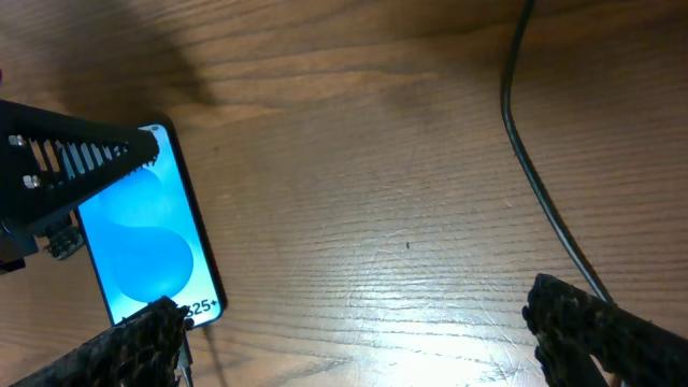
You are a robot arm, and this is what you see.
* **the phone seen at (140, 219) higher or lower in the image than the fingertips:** Higher.
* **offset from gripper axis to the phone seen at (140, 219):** Left: 149 millimetres, then down: 54 millimetres.
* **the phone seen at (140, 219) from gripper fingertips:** 220 millimetres.
